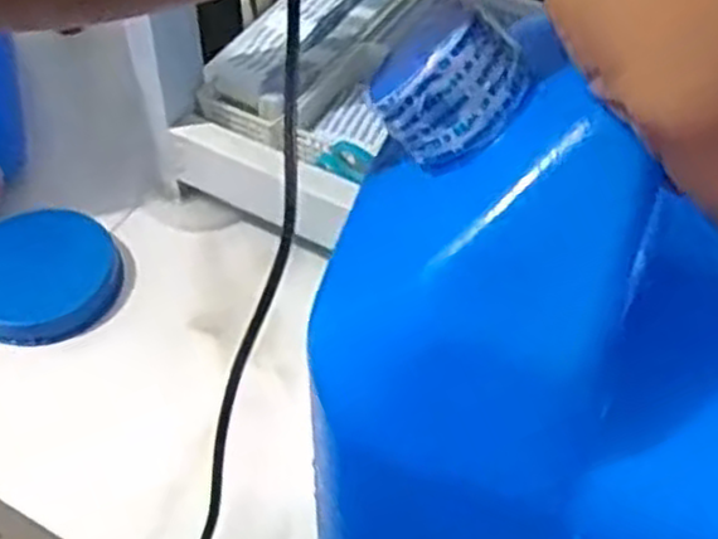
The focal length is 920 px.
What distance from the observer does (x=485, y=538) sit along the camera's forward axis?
0.257 meters

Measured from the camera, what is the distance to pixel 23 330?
0.664m

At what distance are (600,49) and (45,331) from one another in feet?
1.814

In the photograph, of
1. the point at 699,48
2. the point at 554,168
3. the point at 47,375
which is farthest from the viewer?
the point at 47,375

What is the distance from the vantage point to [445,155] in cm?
24.6

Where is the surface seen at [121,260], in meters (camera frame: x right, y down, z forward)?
(-0.188, -0.008, 0.718)

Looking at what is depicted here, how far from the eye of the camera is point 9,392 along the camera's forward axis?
650 millimetres

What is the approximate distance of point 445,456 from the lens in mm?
238

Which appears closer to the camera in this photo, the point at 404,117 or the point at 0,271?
the point at 404,117

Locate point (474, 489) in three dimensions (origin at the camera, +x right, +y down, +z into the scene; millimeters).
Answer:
(31, 59, 243)

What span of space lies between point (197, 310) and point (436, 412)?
48.1 cm

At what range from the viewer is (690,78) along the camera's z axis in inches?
7.59

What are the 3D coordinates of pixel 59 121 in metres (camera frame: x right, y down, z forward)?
(-0.324, -0.160, 0.986)

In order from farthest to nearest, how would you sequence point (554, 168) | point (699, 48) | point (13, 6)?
point (13, 6) → point (554, 168) → point (699, 48)

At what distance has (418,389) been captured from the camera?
9.20 inches

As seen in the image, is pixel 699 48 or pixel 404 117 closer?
pixel 699 48

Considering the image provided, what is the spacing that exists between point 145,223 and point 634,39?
606 mm

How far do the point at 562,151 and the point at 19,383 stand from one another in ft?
1.755

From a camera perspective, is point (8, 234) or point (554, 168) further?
point (8, 234)

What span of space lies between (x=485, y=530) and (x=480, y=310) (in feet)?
0.226

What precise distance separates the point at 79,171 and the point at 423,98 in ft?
2.830

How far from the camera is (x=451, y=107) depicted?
0.237m

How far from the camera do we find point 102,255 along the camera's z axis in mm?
715
